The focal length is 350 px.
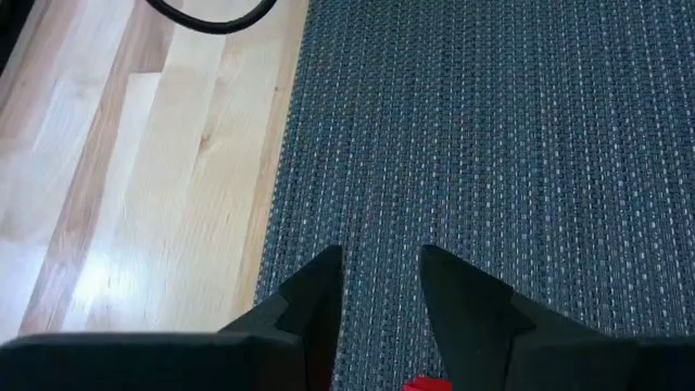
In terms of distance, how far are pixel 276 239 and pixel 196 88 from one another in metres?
0.131

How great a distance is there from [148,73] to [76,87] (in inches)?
2.44

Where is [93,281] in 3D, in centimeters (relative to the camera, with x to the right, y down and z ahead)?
(-16.2, 5.2, 22.0)

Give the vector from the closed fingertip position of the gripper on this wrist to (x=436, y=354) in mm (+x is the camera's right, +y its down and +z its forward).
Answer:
(33, 59, 66)

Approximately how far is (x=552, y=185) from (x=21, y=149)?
36.5 cm

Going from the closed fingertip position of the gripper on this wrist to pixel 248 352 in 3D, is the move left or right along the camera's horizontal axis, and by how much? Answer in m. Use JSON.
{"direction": "left", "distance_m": 0.020}

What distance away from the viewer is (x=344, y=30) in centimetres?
24.5

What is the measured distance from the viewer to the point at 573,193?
7.37 inches

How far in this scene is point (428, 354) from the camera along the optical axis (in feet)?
0.579

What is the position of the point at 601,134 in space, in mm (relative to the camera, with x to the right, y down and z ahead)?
(140, -36, 194)

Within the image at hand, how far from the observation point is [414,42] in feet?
0.763

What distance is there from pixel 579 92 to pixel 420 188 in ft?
0.356

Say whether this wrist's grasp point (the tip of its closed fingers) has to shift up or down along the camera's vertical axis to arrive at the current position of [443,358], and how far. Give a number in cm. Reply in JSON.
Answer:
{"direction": "down", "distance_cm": 2.1}

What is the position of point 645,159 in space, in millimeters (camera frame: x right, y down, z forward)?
(158, -21, 186)

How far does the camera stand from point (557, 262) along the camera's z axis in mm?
179

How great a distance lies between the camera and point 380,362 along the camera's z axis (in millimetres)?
179

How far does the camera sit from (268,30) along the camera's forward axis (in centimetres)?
25.6

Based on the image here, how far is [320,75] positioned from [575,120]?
0.158m

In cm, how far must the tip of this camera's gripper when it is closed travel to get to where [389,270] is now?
8.5

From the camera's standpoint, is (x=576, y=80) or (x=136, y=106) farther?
(x=136, y=106)

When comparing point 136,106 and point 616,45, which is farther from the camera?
point 136,106

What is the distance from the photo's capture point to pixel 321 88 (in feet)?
0.767

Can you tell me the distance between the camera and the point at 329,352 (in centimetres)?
8.1

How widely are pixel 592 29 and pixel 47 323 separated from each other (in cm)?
38.3

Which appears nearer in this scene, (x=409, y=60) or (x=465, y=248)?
(x=465, y=248)
